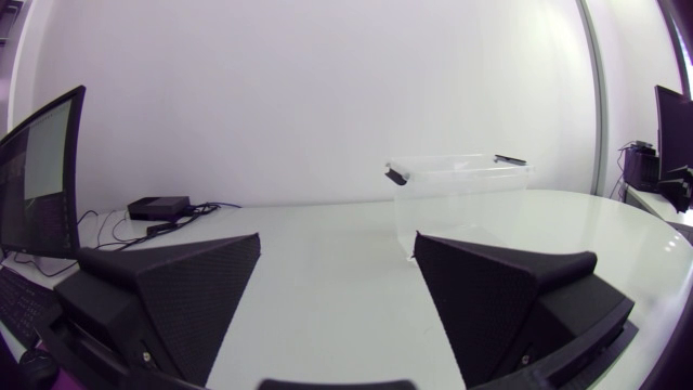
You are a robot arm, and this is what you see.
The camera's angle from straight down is 74 degrees.
